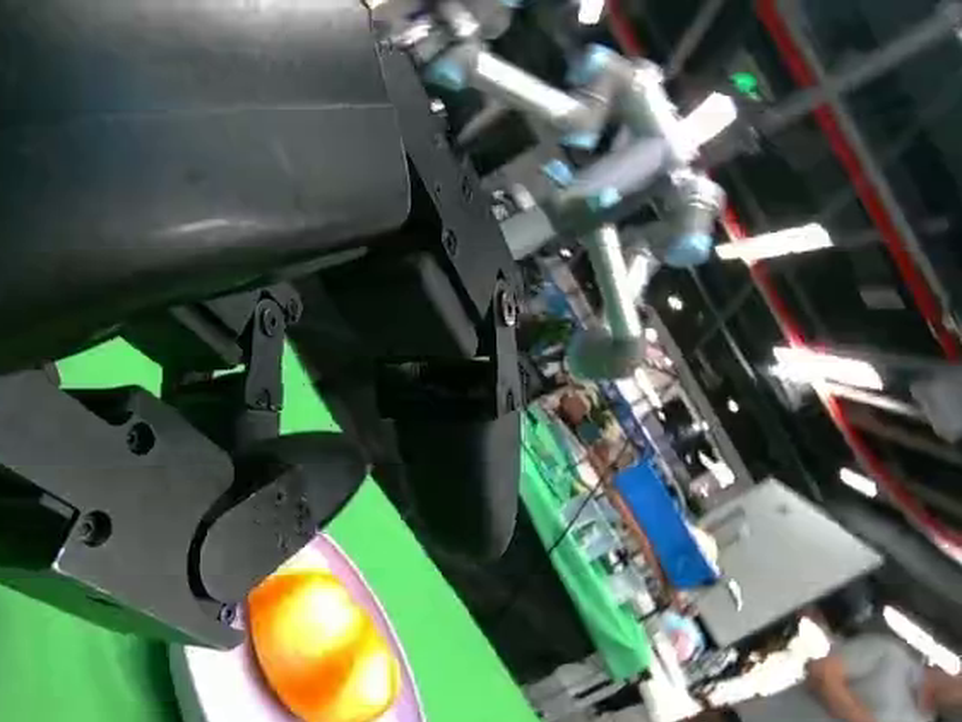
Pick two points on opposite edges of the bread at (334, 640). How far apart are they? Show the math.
Real size ≈ 6.4 cm
Endpoints: (264, 683), (374, 617)
Size in the image = √((374 − 264)² + (683 − 617)²) = 128 px
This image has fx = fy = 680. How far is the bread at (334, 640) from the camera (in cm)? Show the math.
Distance = focal length × real size ÷ size in the image = 680 × 6.4 ÷ 128 = 34.0 cm
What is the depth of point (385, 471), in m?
1.12
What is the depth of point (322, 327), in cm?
109.8
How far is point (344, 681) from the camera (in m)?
0.31
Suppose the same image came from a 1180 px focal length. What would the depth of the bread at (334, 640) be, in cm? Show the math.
Distance = focal length × real size ÷ size in the image = 1180 × 6.4 ÷ 128 = 59.0 cm
